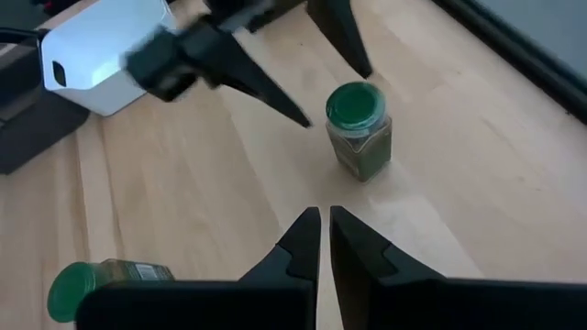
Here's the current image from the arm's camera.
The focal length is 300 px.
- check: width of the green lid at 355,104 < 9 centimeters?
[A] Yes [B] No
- A
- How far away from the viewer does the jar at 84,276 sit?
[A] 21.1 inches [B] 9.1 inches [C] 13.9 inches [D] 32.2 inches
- B
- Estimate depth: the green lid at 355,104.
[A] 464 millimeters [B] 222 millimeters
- B
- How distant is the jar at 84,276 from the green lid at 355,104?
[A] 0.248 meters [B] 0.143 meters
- A
